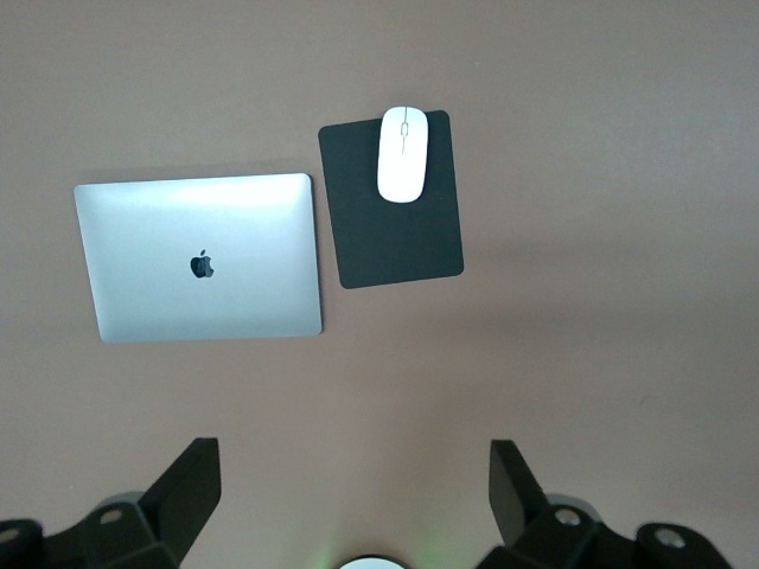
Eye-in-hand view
- the laptop seen at <196, 260> camera range: 60.0 cm
- the white mouse seen at <401, 165> camera range: 55.1 cm
- length (the white mouse seen at <401, 165>): 11.2 cm
- breadth of the laptop seen at <196, 260>: 21.2 cm
- the white mouse seen at <401, 165> span across: 5.7 cm
- the white mouse seen at <401, 165> / the laptop seen at <196, 260> distance: 29.3 cm
